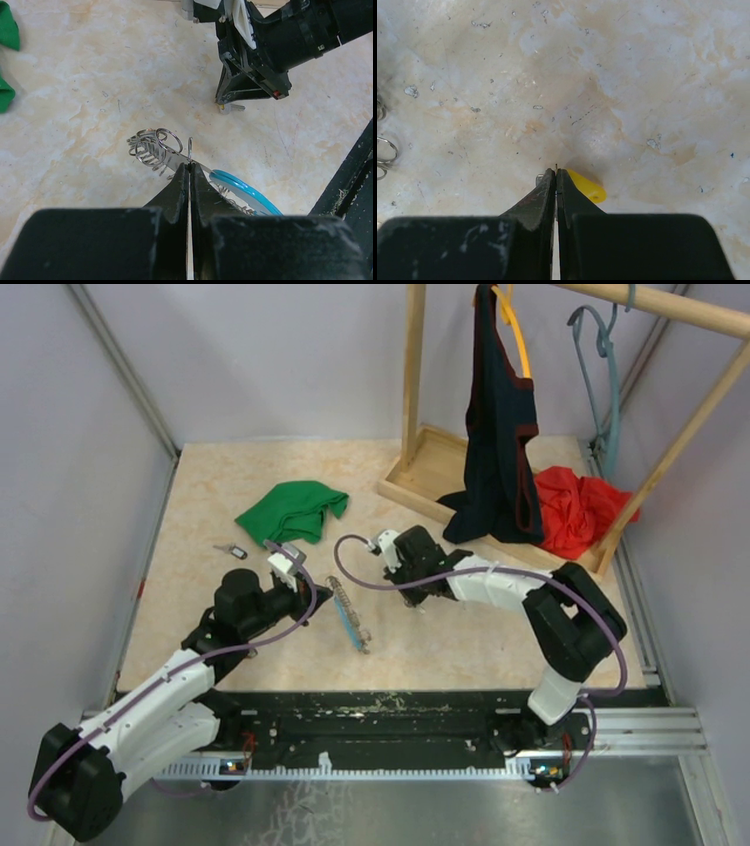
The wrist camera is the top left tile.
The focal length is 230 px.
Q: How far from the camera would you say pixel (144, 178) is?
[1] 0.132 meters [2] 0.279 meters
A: 2
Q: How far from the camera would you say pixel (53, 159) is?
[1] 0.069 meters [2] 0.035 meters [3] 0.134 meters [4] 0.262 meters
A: 4
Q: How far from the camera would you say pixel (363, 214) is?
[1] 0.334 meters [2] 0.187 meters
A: 1
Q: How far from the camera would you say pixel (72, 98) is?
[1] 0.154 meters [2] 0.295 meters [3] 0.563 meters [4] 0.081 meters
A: 2
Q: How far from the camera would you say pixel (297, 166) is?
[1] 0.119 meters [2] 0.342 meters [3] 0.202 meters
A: 2
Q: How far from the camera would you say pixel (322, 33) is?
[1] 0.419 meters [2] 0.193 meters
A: 2
